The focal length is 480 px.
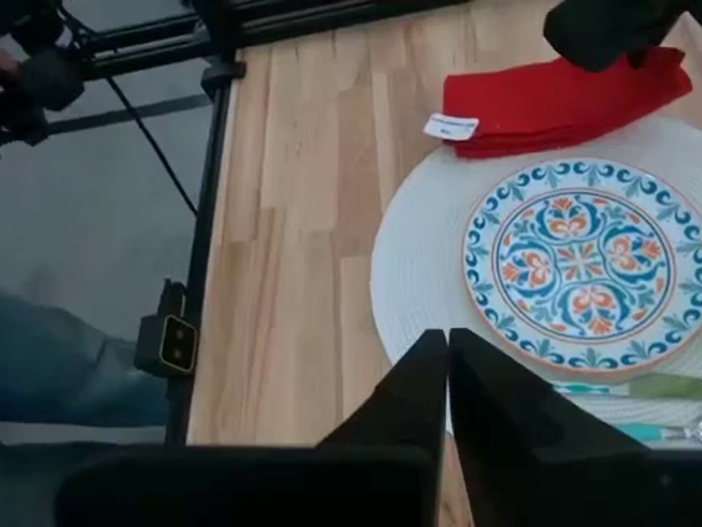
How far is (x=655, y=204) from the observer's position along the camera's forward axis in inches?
15.47

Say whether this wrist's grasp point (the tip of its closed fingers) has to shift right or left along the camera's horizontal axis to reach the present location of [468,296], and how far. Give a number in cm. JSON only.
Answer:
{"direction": "right", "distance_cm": 8.2}

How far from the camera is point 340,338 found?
1.407 ft

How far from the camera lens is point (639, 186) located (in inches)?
15.86

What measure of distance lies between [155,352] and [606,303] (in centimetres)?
37.6

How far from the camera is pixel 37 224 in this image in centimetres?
173.9

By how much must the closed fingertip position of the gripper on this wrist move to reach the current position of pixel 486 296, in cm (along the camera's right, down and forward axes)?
(9.4, 0.9, 28.8)

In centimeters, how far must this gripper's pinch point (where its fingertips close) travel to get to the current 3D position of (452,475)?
29.1

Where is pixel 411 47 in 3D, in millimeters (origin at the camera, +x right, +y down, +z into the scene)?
(76, -266, 580)

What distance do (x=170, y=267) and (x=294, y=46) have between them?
103.0cm

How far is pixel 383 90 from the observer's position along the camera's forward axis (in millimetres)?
559

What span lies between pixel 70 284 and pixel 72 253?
0.386 feet

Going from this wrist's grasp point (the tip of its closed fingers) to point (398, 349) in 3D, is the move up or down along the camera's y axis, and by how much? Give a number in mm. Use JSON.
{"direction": "down", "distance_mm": 55}

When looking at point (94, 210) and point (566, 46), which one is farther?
point (94, 210)

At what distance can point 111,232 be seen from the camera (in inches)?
64.32

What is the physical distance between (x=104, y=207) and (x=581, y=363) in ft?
5.585

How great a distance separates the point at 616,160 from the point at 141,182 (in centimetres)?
161.2

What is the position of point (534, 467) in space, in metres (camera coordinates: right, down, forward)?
(0.022, 0.025, 0.055)

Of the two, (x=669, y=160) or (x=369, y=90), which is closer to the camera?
(x=669, y=160)

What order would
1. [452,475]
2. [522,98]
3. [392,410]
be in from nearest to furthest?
[392,410] < [452,475] < [522,98]

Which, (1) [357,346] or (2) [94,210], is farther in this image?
(2) [94,210]

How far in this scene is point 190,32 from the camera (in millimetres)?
675

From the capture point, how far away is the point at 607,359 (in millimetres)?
346

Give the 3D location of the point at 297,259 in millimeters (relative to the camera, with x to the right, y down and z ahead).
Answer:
(-51, -3, 481)

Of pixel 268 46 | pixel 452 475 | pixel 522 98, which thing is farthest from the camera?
pixel 268 46

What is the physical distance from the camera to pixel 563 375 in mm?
351

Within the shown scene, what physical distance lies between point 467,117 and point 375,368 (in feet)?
0.888
